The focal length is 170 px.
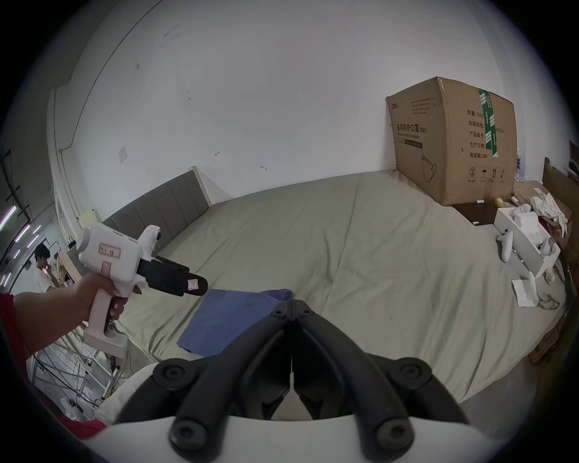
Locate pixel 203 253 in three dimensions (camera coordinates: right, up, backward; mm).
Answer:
(-362, -92, -660)

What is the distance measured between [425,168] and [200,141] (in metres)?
1.488

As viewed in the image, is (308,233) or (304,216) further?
(304,216)

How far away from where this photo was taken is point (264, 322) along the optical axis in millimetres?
81

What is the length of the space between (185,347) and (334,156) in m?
1.194

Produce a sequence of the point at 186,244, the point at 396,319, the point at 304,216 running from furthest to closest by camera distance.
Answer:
1. the point at 186,244
2. the point at 304,216
3. the point at 396,319

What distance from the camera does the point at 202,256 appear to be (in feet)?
2.096

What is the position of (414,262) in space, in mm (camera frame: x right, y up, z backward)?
(304, -75, -341)

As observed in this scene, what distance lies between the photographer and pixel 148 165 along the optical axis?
1.306 m

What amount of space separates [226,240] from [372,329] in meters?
0.636

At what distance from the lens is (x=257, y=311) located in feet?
1.123

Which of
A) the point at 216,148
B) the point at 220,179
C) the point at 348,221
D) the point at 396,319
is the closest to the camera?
the point at 396,319

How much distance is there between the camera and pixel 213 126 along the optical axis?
1040 mm

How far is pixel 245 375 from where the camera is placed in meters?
0.046

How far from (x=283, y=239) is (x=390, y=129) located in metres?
0.998

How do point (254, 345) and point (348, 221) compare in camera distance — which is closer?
point (254, 345)

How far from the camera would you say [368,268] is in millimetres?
375

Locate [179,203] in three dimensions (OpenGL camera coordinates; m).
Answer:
(-0.787, 0.204, -1.054)

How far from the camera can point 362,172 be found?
3.486 ft

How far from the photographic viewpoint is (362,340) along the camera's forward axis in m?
0.243

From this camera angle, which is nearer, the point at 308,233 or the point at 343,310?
the point at 343,310

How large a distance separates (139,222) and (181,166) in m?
0.752

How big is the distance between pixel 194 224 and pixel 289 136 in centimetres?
87.7
